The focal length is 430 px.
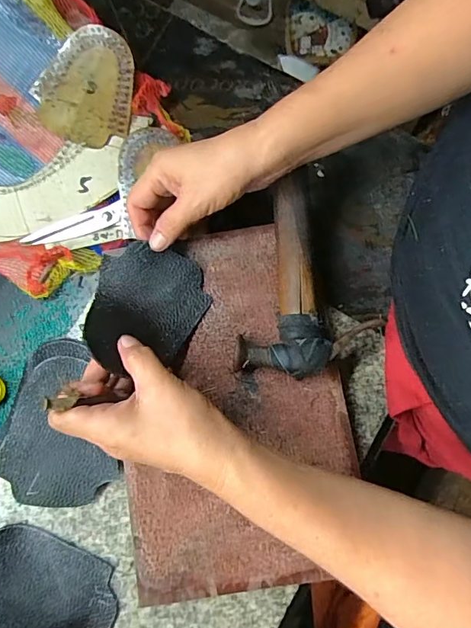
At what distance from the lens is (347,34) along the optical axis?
94.3 cm

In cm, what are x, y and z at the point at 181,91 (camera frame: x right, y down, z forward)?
(-5.5, -22.8, 43.4)

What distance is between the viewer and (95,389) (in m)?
0.292

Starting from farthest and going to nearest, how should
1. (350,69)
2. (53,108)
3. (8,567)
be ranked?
(53,108), (8,567), (350,69)

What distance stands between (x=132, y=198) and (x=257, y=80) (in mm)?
210

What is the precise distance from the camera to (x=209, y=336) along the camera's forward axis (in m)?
0.357

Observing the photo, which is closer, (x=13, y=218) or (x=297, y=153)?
(x=297, y=153)

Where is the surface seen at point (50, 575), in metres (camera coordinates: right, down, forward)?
(-0.146, 0.205, 0.343)

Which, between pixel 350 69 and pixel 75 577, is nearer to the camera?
pixel 350 69

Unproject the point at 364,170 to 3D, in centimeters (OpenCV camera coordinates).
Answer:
(12.6, -14.1, 42.2)

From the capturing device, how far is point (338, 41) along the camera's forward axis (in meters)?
0.950

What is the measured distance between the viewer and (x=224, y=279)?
0.365 metres

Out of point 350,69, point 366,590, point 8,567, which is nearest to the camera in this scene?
point 366,590

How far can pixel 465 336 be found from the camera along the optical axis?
10.00 inches

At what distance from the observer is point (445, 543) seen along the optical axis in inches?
10.19

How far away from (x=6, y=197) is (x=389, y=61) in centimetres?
33.9

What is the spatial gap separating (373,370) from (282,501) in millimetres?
159

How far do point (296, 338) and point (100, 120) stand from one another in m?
0.269

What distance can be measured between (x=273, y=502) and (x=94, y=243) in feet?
0.913

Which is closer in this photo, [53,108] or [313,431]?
[313,431]

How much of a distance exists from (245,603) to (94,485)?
149 millimetres

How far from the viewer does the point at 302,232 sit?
347mm

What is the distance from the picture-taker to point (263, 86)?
0.435 m
